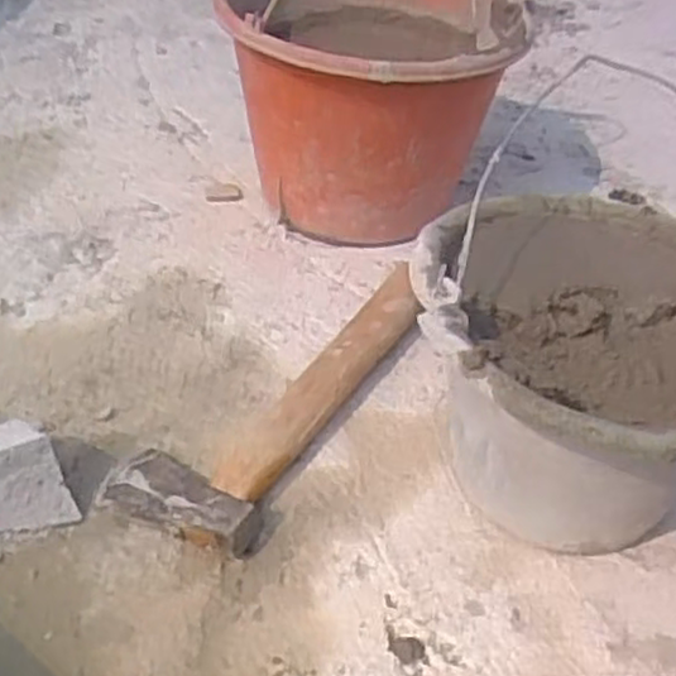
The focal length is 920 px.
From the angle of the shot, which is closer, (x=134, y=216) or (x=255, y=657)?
(x=255, y=657)

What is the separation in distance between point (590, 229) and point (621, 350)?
0.378 ft

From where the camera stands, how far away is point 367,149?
0.79 meters

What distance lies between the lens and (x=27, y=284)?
0.83m

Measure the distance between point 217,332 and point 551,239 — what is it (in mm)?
295

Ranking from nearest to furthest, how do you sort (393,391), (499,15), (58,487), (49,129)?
(58,487)
(393,391)
(499,15)
(49,129)

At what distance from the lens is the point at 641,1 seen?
1353mm

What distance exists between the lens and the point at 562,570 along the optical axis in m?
0.62

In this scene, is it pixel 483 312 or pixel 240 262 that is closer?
pixel 483 312

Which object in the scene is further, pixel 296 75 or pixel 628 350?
pixel 296 75

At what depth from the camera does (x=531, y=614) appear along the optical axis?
59.1 cm

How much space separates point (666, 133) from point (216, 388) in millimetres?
655

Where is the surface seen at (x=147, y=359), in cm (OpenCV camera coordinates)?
(-15.7, 1.8, 76.1)

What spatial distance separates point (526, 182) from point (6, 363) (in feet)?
1.87

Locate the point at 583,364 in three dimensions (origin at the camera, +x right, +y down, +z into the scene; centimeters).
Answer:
(15.7, 1.7, 58.5)

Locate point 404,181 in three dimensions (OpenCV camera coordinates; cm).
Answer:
(6.1, -14.2, 83.0)

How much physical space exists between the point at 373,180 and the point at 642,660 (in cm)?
45.4

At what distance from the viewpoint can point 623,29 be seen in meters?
1.29

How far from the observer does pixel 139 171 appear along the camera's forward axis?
0.98m

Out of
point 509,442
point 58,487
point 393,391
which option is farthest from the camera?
point 393,391

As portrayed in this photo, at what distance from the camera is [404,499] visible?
663mm

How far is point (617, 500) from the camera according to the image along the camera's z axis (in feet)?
1.83

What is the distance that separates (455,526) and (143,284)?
14.38 inches
